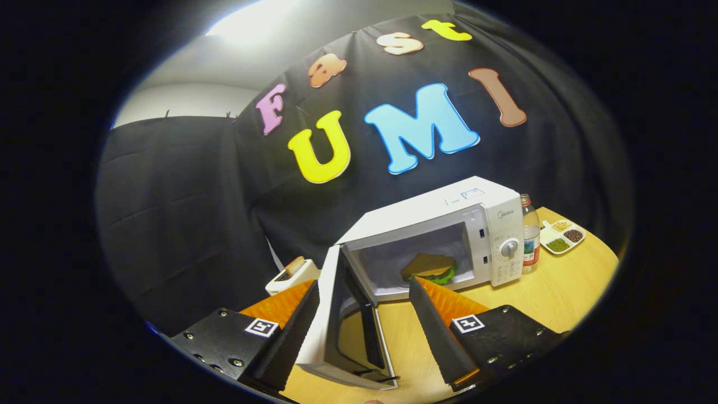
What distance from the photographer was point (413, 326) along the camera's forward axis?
0.306 m

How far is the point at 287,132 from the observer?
77.5 cm

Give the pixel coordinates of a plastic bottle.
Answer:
(530, 233)

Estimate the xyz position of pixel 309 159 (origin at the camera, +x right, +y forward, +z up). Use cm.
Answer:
(-24.0, 76.0, 25.5)

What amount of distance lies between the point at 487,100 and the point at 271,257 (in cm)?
135.4

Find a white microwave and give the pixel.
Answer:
(449,219)

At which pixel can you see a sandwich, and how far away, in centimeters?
[429, 268], 38.7 centimeters

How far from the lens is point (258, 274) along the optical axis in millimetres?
837

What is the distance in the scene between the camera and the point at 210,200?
707 mm

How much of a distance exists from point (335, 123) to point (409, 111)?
30.4 cm

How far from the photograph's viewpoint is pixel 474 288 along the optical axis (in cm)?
33.4

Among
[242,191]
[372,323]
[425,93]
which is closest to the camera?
[372,323]

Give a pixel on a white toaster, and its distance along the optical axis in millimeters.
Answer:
[291,273], 485 millimeters

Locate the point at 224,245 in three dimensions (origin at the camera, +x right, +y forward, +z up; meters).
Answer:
(-0.713, 0.723, -0.211)

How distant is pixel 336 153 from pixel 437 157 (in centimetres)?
39.3

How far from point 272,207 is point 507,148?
1103 mm

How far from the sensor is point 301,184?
80.4cm

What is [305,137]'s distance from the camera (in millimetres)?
742

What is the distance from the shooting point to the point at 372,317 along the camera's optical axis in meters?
0.378

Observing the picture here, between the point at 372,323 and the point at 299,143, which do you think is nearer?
the point at 372,323

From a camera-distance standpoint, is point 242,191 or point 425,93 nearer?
point 425,93
